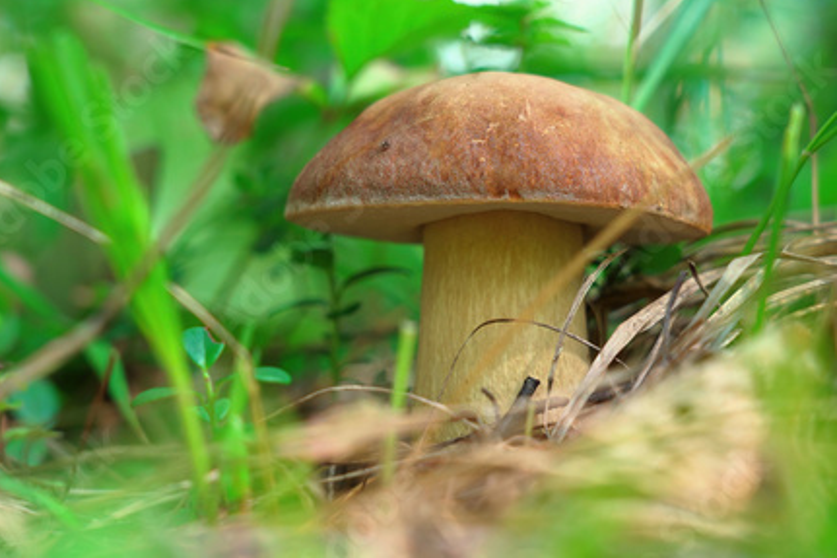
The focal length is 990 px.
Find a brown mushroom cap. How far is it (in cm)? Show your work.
Position in the image: (500, 162)
Edges: (309, 162), (694, 174)
Apparent size = sqrt((694 - 309)**2 + (174 - 162)**2) = 385 px
Real size ~ 8.8 cm
Distance from the camera = focal length * real size / apparent size = 990 * 8.8 / 385 = 22.6 cm
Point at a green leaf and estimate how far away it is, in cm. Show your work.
Position in the image: (426, 24)
Edges: (329, 26), (575, 28)
Apparent size = sqrt((575 - 329)**2 + (28 - 26)**2) = 246 px
Real size ~ 7.2 cm
Distance from the camera = focal length * real size / apparent size = 990 * 7.2 / 246 = 29.0 cm
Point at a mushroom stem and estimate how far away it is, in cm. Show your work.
Position in the image: (488, 292)
Edges: (461, 432), (515, 212)
Apparent size = sqrt((515 - 461)**2 + (432 - 212)**2) = 227 px
Real size ~ 5.8 cm
Distance from the camera = focal length * real size / apparent size = 990 * 5.8 / 227 = 25.3 cm
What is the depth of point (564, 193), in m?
0.22
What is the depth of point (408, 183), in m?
0.22
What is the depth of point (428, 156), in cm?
22.4
